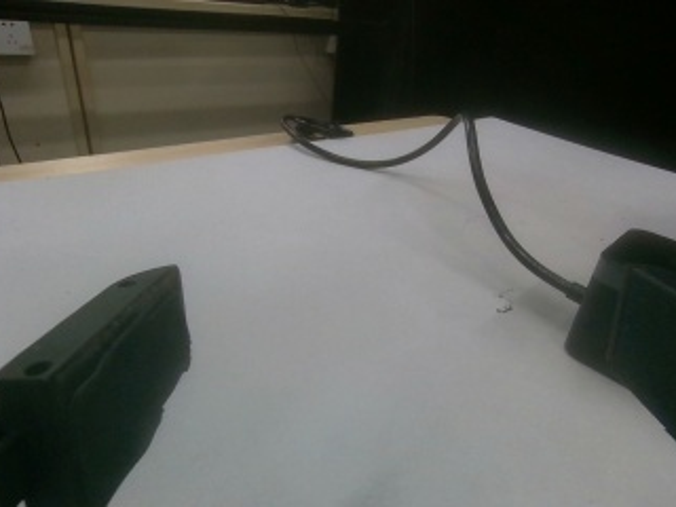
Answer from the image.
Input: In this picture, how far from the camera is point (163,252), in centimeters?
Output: roughly 28.9cm
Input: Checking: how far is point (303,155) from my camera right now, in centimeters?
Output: roughly 46.4cm
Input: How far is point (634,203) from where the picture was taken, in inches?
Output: roughly 17.0in
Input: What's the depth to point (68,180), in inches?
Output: roughly 14.4in
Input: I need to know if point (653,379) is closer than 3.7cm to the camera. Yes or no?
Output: no
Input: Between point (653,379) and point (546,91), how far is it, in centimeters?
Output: roughly 115.4cm
